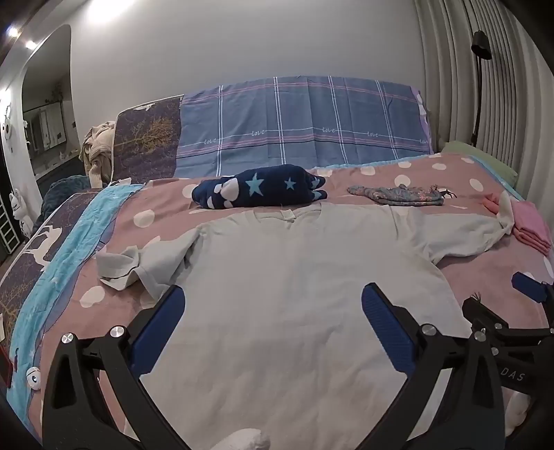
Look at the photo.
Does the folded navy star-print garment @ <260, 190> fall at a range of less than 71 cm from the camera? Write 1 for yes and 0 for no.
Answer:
1
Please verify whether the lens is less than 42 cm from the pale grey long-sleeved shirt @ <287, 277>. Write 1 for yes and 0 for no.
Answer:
1
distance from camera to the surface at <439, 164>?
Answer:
It's 66.8 cm away.
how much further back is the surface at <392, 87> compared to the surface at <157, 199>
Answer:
The gap is 32.4 cm.
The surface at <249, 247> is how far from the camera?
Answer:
Roughly 37.6 cm.
